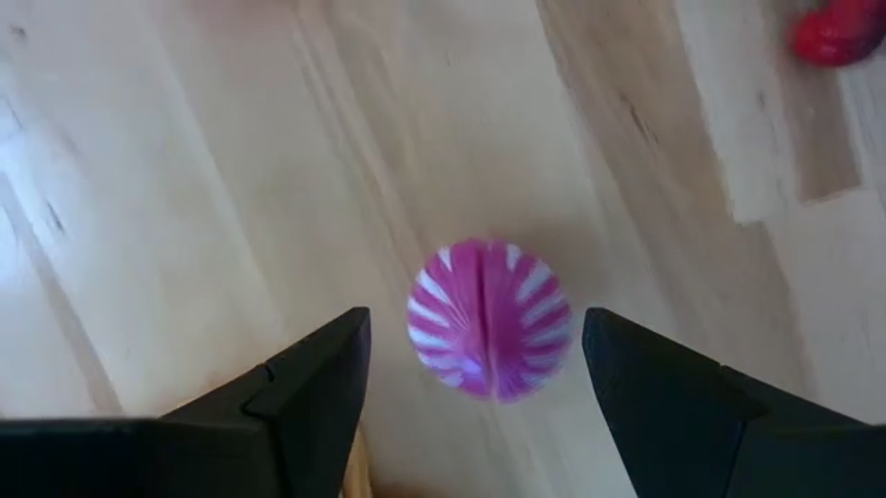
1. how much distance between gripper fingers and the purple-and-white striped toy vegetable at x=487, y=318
Looks like 14 mm.
